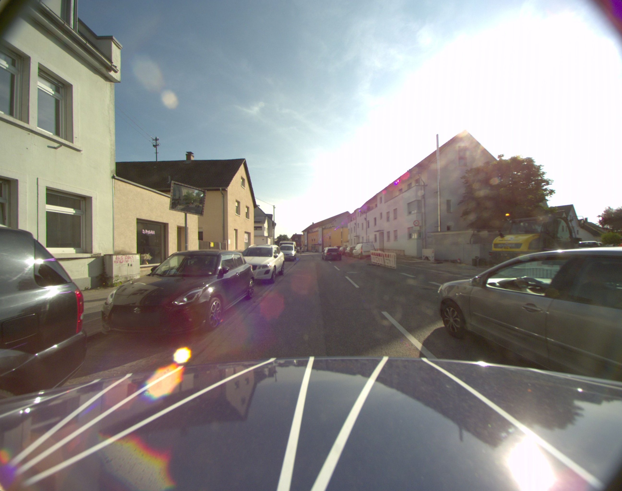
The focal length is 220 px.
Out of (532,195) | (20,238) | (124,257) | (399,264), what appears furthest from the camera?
(532,195)

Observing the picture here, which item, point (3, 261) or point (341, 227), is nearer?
point (3, 261)

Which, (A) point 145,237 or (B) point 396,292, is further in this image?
(A) point 145,237

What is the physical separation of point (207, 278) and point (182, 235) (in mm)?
8468

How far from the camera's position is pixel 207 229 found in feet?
58.6

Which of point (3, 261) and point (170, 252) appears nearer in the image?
point (3, 261)

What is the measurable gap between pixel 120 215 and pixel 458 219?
27.0 m

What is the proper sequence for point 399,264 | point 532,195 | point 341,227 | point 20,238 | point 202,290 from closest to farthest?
point 202,290 → point 20,238 → point 399,264 → point 532,195 → point 341,227

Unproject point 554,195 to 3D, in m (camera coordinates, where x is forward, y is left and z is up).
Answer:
(18.03, -20.02, 4.37)

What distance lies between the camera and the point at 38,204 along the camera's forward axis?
18.8ft

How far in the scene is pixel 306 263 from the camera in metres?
22.3

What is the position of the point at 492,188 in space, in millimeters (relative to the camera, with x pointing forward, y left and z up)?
(19492, -16083, 5340)

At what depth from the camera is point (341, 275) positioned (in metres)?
12.9

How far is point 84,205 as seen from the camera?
6.98m

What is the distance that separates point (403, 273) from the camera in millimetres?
13167

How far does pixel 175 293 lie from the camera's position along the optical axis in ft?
12.5

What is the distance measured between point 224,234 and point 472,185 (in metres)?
25.1

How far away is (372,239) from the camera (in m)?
38.0

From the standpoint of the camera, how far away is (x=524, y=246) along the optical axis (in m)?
8.76

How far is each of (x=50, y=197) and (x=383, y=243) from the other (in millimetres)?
33532

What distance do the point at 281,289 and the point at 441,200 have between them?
70.7 ft

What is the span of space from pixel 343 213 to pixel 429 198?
4911 centimetres

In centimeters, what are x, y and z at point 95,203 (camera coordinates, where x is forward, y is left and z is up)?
(720, 716, 145)
